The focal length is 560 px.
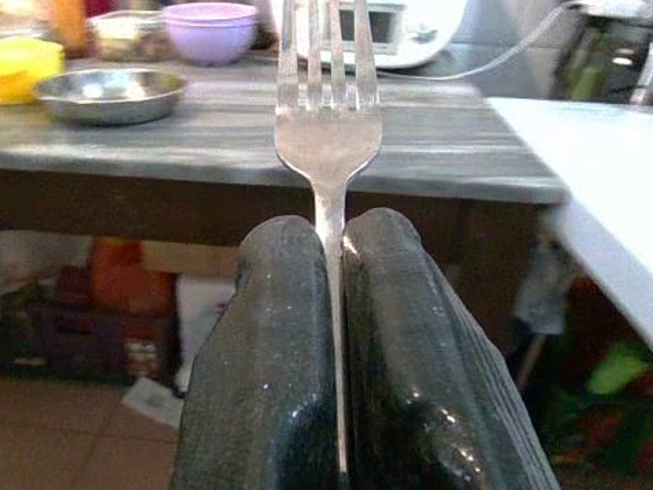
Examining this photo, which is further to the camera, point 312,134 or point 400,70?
point 400,70

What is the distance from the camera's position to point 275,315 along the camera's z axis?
0.218ft

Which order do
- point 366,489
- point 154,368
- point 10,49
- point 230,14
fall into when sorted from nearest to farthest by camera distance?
point 366,489
point 10,49
point 230,14
point 154,368

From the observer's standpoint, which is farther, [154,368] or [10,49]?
[154,368]

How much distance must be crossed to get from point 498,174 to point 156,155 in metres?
0.29

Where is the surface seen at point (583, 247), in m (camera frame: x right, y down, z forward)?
(0.192, 0.001, 0.426)

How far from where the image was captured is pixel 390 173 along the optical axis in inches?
18.03

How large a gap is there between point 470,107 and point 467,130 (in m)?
0.11

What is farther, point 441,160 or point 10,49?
point 10,49

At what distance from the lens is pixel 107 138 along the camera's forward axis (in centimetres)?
50.0

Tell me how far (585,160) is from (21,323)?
1.10 meters

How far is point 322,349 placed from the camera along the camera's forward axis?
63 millimetres

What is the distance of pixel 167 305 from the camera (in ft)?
3.69

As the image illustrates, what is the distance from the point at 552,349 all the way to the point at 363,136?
907 millimetres

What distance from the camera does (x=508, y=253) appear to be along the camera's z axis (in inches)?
20.02

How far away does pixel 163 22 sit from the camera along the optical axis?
0.79 meters

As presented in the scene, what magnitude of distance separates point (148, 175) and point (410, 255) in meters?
0.42

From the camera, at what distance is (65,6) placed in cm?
79.8

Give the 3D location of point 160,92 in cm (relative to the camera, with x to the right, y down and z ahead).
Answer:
(-18.3, -16.9, 59.7)

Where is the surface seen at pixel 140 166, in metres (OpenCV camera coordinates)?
(-0.158, -0.067, 0.461)

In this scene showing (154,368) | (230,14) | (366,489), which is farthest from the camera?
(154,368)

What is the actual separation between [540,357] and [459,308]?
0.95 meters

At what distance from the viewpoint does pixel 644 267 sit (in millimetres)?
352
